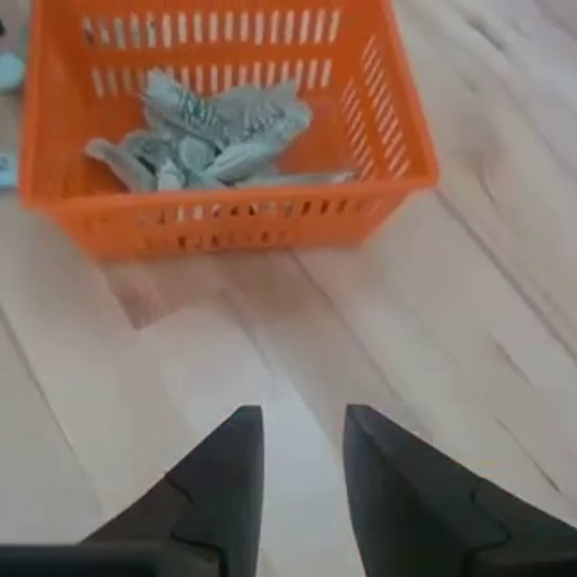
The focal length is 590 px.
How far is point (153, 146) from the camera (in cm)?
27.0
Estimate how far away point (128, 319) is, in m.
0.25
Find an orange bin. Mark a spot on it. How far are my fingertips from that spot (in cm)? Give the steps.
Where the fingertips would meet: pixel (305, 428), depth ≈ 10.9 cm
Orange bin: pixel (223, 44), depth ≈ 27.1 cm
Ahead = object depth - fingertip depth = 27.1 - 10.9 = 16.2 cm
Right of the fingertips ≈ -2.2 cm
Down from the fingertips ≈ -15.1 cm
Straight-line distance = √(ahead² + right² + down²) = √(16.2² + (-2.2)² + (-15.1)²) = 22.3 cm
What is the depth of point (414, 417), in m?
0.24
